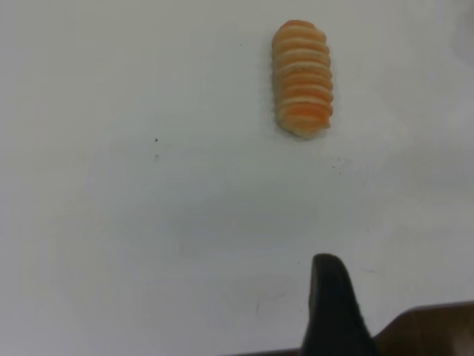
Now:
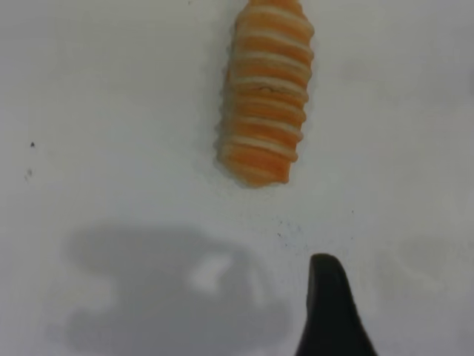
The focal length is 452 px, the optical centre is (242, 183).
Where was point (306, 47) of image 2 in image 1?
[322, 43]
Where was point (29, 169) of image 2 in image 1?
[156, 154]
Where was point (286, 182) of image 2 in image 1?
[328, 126]
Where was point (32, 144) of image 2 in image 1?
[156, 140]
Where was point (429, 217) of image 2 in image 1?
[448, 138]
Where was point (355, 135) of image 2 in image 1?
[374, 96]
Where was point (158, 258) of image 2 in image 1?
[249, 194]
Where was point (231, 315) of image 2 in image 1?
[309, 224]
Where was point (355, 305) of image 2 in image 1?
[404, 204]
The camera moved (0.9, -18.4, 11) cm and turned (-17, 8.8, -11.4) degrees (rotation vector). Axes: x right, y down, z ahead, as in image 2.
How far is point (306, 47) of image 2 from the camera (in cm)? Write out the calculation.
In image 1: (322, 43)
Lens distortion: small
Corrected for the turn = (322, 43) rotated by (17, -8.8, 11.4) degrees = (302, -103)
Shift in y = -103 - 47 = -150 px
Pixels from centre = -103 - 183 = -286 px
Depth = (focal length * move down - pixels from centre * move ahead) / shift = (452 * (-18.4) - (-286) * 11) / (-150) = (-8316.8 - (-3146)) / (-150) = -5170.8 / (-150) = 34.5 cm
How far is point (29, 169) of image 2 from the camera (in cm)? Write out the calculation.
In image 1: (156, 154)
Lens distortion: small
Corrected for the turn = (156, 154) rotated by (17, -8.8, 11.4) degrees = (95, -18)
Shift in y = -18 - 169 = -187 px
Pixels from centre = -18 - 183 = -201 px
Depth = (focal length * move down - pixels from centre * move ahead) / shift = (452 * (-18.4) - (-201) * 11) / (-187) = (-8316.8 - (-2211)) / (-187) = -6105.8 / (-187) = 32.7 cm
